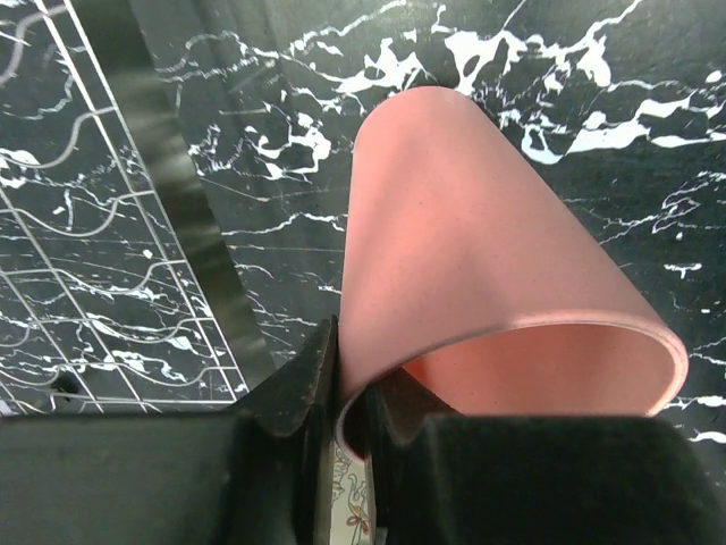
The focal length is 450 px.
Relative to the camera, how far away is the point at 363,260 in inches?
4.81

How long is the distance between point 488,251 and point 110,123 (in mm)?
237

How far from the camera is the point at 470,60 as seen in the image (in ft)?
0.63

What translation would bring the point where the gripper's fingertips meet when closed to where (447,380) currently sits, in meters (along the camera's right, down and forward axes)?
(0.035, 0.018, 0.007)

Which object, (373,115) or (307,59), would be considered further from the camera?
(307,59)

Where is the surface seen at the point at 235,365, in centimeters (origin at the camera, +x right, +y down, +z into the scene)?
(-9.2, 6.9, 34.1)

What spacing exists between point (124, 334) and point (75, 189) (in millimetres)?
125

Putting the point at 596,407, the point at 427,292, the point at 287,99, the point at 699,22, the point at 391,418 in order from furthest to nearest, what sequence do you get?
the point at 287,99 → the point at 699,22 → the point at 596,407 → the point at 427,292 → the point at 391,418

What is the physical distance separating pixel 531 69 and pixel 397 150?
0.283ft

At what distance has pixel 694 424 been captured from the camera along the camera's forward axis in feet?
0.91

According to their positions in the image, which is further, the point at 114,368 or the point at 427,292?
the point at 114,368

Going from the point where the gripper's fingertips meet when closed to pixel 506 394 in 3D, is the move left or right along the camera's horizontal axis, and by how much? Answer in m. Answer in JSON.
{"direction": "right", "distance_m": 0.053}

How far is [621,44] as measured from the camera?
176mm

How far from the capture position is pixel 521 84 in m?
0.19

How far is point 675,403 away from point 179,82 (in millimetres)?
340

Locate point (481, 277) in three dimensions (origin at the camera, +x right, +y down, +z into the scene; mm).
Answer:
(26, 0, 92)

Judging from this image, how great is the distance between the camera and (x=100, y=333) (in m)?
0.36

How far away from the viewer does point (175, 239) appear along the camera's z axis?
0.930ft

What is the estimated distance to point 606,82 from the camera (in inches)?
7.24

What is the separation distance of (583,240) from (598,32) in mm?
120

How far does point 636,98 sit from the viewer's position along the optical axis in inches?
7.27

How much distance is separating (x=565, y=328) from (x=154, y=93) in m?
0.22

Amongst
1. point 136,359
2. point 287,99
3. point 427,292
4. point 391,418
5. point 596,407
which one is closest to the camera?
point 391,418

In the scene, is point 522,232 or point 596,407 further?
point 596,407

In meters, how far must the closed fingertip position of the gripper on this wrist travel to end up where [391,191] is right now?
0.05

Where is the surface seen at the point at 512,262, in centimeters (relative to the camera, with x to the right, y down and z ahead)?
(3.3, -0.3, 9.3)

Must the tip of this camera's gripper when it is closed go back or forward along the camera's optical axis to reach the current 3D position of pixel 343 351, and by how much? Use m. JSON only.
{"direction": "back", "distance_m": 0.039}
